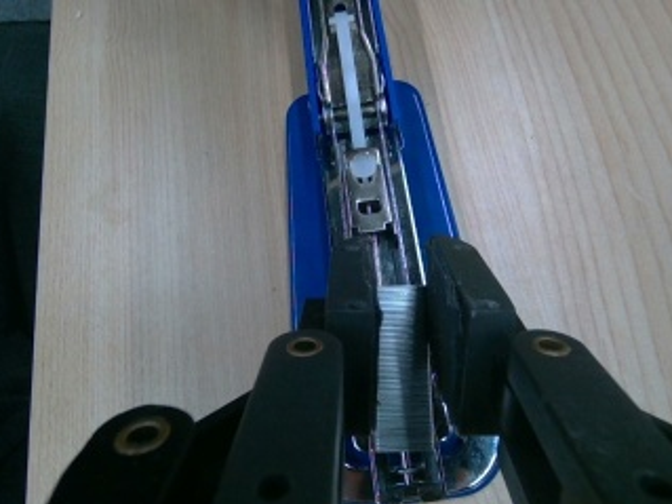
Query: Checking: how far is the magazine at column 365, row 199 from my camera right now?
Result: 0.123 m.
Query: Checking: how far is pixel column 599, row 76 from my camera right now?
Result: 0.162 m.
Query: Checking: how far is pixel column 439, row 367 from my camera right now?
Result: 0.085 m.
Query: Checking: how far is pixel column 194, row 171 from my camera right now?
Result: 0.170 m.
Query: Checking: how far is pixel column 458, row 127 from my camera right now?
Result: 0.163 m.
